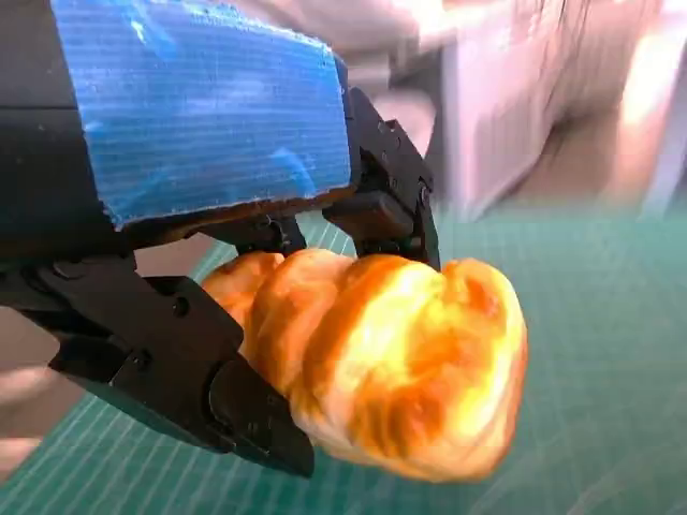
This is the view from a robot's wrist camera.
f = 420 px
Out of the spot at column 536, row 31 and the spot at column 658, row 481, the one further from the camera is the spot at column 536, row 31.
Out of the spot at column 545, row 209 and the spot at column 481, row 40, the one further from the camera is the spot at column 481, row 40.
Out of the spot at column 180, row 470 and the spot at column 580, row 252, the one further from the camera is the spot at column 580, row 252.
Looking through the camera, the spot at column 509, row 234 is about 311 millimetres away.
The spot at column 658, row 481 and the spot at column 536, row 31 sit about 974 millimetres from each other.
